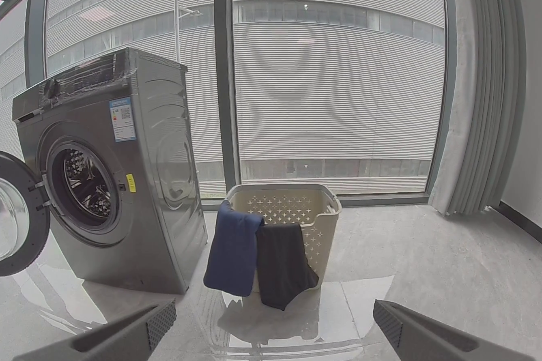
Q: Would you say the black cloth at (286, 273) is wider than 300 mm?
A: nope
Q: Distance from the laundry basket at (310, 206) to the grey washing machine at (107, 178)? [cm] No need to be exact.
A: roughly 73 cm
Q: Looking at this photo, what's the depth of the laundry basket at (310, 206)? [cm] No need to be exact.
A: roughly 85 cm
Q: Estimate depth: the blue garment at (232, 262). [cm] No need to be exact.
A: roughly 62 cm
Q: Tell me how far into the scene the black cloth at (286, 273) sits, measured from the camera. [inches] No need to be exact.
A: roughly 25 in
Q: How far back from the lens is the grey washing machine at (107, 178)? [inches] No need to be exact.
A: roughly 21 in
